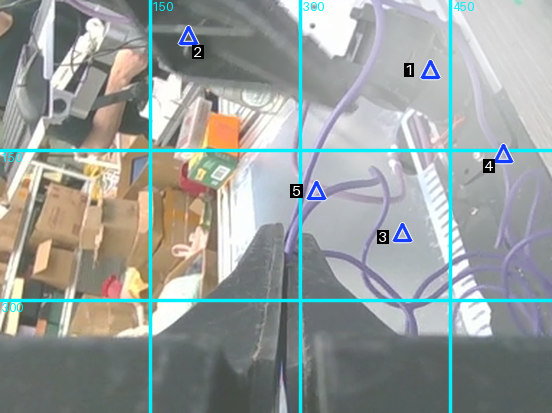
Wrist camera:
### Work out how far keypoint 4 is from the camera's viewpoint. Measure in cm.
50 cm

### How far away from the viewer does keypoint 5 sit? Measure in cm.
77 cm

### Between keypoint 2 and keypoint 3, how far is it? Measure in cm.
45 cm

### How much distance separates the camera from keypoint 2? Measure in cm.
19 cm

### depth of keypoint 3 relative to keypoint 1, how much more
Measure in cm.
9 cm

